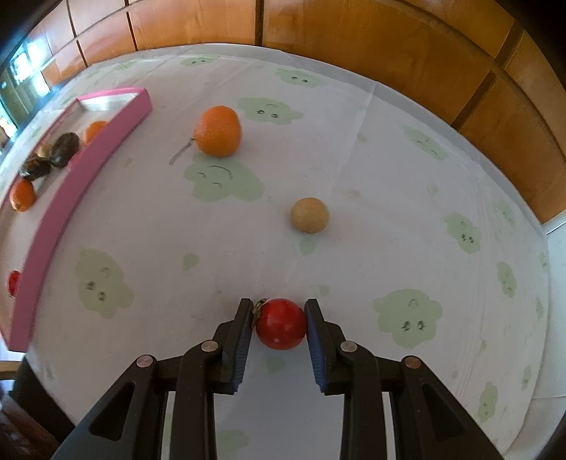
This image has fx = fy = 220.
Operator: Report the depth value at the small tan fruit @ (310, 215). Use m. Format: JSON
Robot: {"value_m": 0.136}
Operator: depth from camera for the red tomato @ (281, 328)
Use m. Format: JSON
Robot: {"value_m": 0.107}
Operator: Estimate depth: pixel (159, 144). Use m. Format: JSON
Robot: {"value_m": 0.166}
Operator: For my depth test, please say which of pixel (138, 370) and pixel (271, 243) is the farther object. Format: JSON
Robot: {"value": "pixel (271, 243)"}
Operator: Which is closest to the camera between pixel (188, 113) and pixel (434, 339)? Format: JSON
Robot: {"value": "pixel (434, 339)"}
